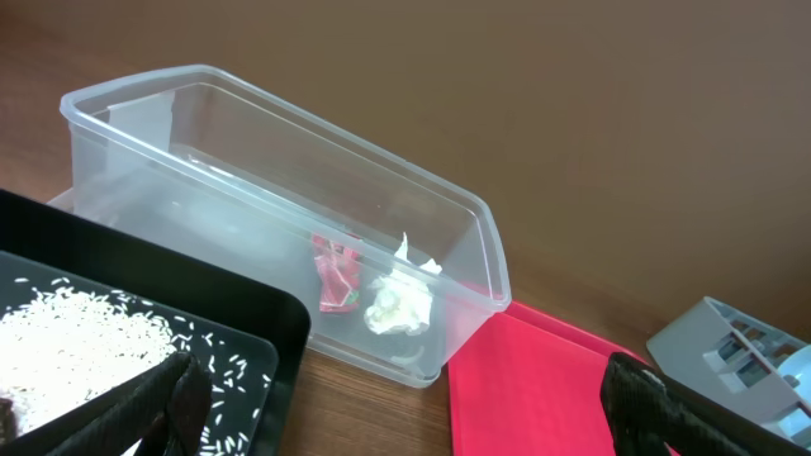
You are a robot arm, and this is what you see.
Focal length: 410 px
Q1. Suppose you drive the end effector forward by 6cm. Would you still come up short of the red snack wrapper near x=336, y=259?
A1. yep

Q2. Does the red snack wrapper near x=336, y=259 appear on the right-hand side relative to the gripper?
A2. nope

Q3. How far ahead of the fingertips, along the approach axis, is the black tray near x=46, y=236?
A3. 15.3cm forward.

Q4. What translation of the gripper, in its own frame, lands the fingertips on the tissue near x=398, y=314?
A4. In gripper coordinates, the offset from the fingertips to the tissue near x=398, y=314 is 0.5cm left, 10.8cm down and 16.1cm forward.

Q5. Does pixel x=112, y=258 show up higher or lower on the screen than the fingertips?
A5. In the picture, pixel x=112, y=258 appears higher than the fingertips.

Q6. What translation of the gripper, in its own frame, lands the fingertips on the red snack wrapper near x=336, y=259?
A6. The gripper should go 4.4cm left, 6.1cm down and 15.7cm forward.

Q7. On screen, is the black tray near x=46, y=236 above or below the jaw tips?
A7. The black tray near x=46, y=236 appears above the jaw tips in the photo.

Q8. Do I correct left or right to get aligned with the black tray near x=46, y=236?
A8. Should be left.

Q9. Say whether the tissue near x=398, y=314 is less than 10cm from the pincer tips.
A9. nope

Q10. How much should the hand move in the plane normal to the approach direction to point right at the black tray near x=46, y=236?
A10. The alignment correction needed for the black tray near x=46, y=236 in the gripper frame is 22.3cm left and 4.3cm down.

